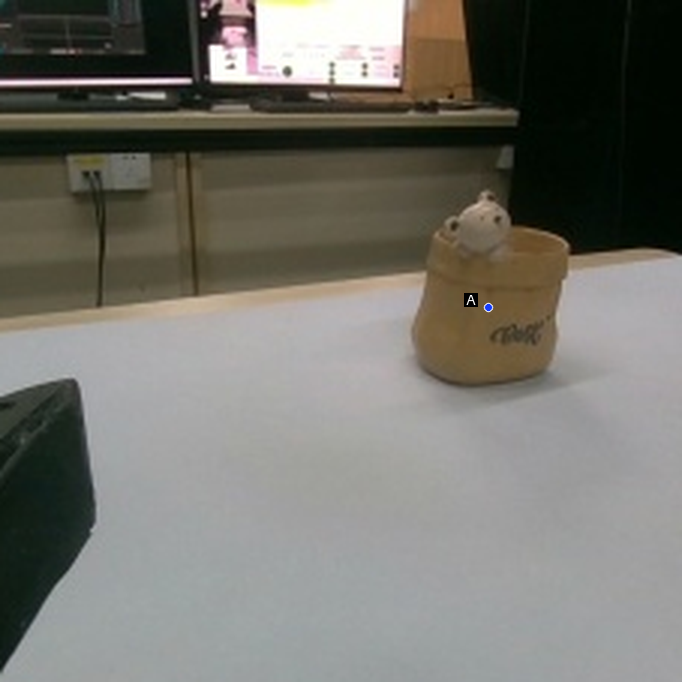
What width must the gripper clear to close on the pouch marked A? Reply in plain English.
Somewhere near 2.9 inches.
